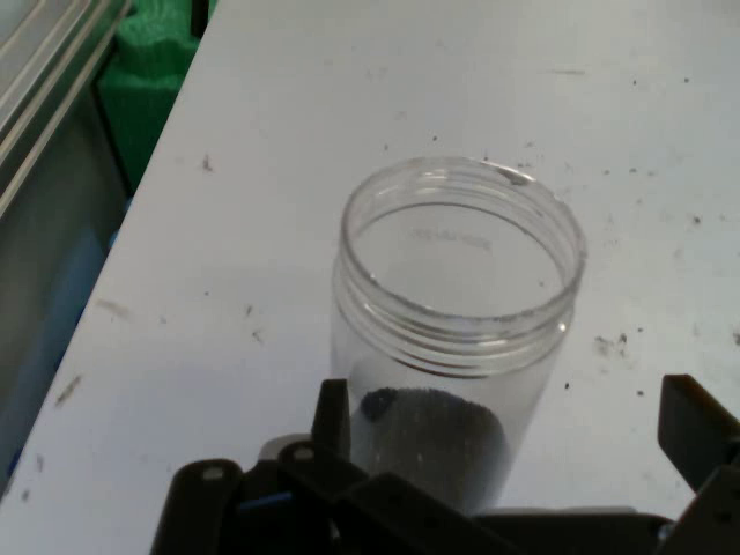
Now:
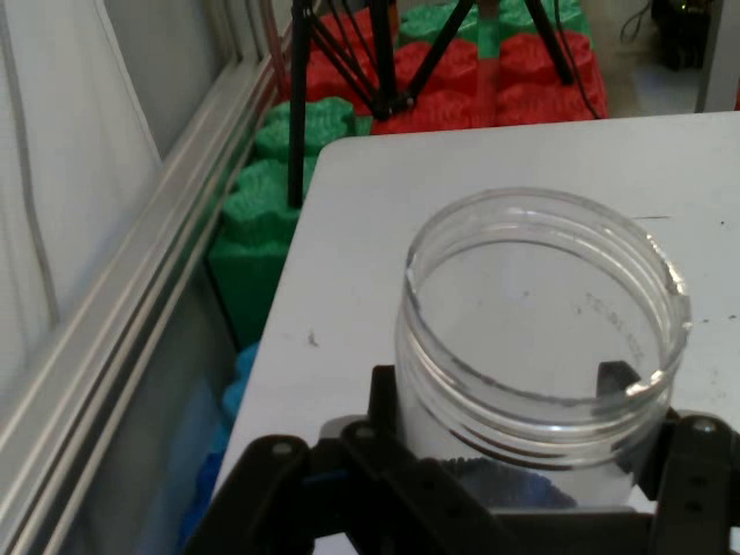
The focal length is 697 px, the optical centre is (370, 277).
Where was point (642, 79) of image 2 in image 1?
out of view
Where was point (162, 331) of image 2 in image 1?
[40, 154]
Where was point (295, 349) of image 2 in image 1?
[187, 174]
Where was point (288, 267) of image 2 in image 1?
[185, 91]
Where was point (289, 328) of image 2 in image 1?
[182, 153]
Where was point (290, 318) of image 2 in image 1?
[184, 143]
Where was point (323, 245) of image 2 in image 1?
[225, 72]
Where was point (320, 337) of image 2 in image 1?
[216, 162]
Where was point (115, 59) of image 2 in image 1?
out of view
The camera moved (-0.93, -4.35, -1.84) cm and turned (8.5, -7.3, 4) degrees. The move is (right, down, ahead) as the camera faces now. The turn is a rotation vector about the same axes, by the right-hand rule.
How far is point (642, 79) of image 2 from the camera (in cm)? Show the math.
Match in image 1: out of view, so can't triangulate
Depth ~ 186.3 cm
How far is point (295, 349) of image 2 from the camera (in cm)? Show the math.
Match in image 1: (187, 174)
Lens distortion: small
Corrected for the turn = (187, 174) rotated by (-8.5, 7.3, -4) degrees = (278, 289)
Disparity in y = 289 - 349 = -60 px
Pixels from centre = 289 - 277 = 12 px
Depth = (focal length * move down - pixels from centre * move ahead) / disparity = (697 * (-4.35) - 12 * (-1.84)) / (-60) = (-3031.95 - (-22.08)) / (-60) = -3009.87 / (-60) = 50.2 cm
